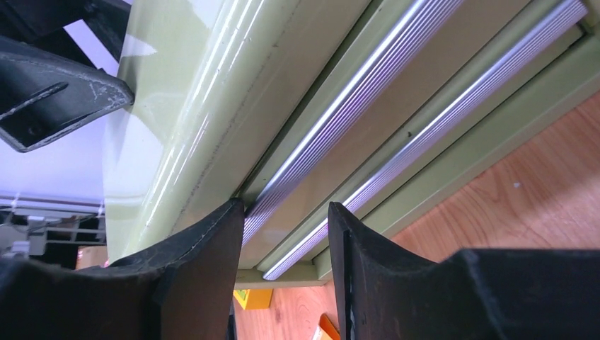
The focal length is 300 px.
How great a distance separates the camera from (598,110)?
151 mm

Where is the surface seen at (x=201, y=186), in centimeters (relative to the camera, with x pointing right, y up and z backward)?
(-4.0, -0.8, -12.7)

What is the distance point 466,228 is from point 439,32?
13.7 centimetres

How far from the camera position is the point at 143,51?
16.5cm

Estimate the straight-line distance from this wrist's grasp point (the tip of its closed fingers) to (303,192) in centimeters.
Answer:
1.3

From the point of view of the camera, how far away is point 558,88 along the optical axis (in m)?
0.153

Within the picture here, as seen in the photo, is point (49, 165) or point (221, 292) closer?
point (221, 292)

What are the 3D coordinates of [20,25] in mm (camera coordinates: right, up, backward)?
(-187, 97, -204)

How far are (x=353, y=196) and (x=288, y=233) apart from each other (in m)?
0.051

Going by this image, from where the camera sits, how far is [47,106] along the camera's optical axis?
180mm

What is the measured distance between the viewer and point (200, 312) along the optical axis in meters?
0.083

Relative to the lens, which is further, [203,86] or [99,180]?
[99,180]

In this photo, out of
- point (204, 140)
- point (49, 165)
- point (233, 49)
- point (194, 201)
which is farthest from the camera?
point (49, 165)

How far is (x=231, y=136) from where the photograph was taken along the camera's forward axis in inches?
4.33

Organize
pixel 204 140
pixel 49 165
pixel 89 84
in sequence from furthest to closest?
1. pixel 49 165
2. pixel 89 84
3. pixel 204 140

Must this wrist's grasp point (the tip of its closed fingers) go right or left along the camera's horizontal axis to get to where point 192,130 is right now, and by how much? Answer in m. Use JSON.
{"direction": "left", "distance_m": 0.031}

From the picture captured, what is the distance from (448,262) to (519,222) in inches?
6.88

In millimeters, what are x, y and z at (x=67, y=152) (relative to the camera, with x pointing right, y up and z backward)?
(-464, 32, -609)

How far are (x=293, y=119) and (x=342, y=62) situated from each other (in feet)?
0.090

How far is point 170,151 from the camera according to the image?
120 mm

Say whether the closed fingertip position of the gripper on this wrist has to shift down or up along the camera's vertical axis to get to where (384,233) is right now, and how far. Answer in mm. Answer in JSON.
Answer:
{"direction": "down", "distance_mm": 30}

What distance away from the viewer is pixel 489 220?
18.3cm

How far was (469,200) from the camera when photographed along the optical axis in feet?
0.639

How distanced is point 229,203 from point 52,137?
0.474 feet

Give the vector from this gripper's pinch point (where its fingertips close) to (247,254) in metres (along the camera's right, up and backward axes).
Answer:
(-0.026, -0.038, -0.047)

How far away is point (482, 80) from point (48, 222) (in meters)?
0.951

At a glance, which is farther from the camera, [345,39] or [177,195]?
[177,195]
